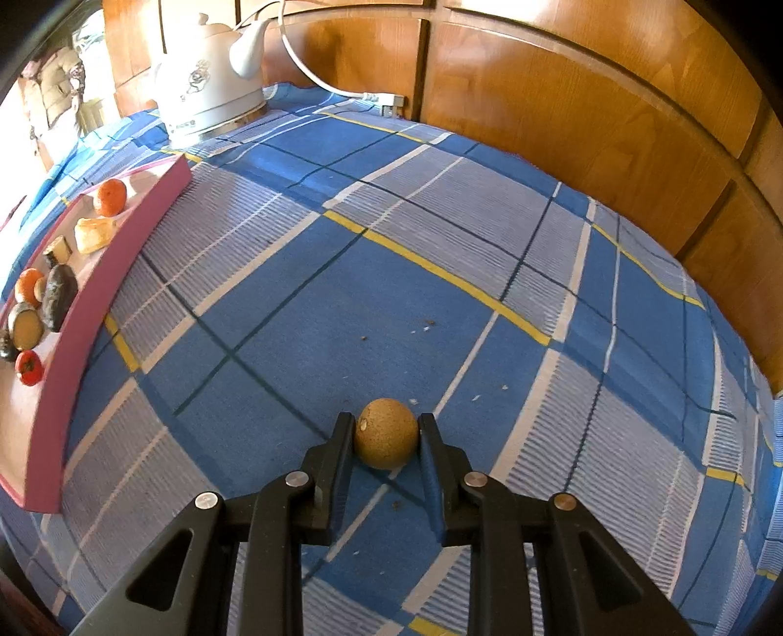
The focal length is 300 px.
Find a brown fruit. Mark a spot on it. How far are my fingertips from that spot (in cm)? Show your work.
Where the fingertips would meet: pixel (387, 424), depth ≈ 12.9 cm
Brown fruit: pixel (387, 439), depth ≈ 10.6 cm
Forward = object depth - fingertip depth = 10.6 - 12.9 = -2.3 cm
Right of the fingertips ≈ 0.0 cm
Down from the fingertips ≈ -0.1 cm
Straight-line distance = √(forward² + right² + down²) = √((-2.3)² + 0.0² + (-0.1)²) = 2.3 cm
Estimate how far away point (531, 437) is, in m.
0.126
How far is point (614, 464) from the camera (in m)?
0.118
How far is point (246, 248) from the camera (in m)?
0.170
